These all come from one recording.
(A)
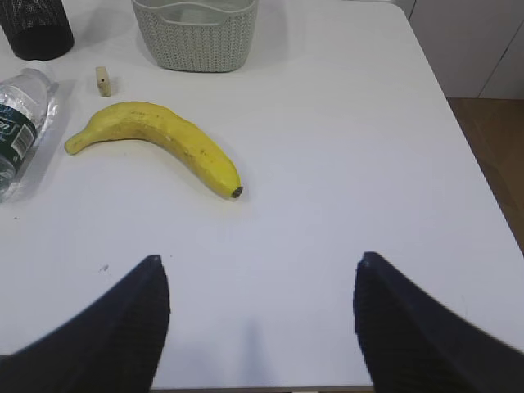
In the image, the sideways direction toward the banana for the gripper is left.
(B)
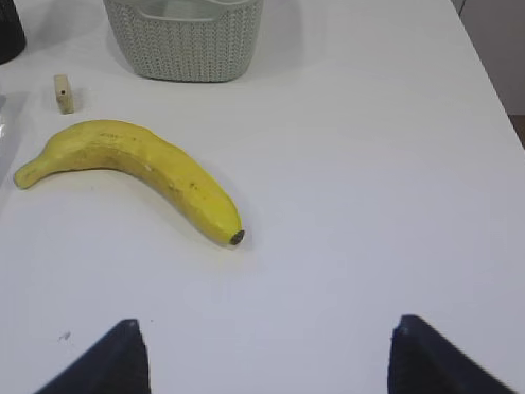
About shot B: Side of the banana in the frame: left.
